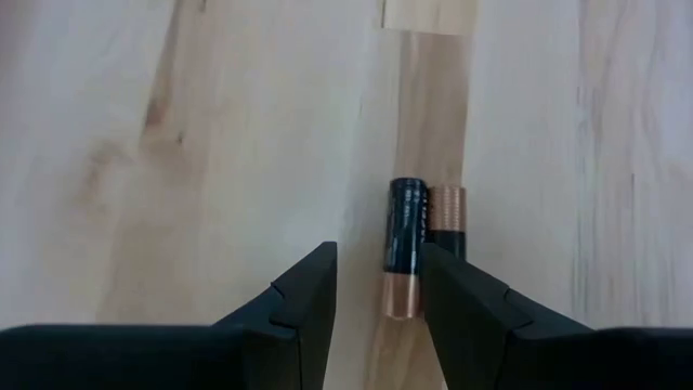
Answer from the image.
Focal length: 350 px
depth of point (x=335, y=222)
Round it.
~0.13 metres
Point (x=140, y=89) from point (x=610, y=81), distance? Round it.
~0.19 metres
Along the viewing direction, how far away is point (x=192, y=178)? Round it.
~0.14 metres
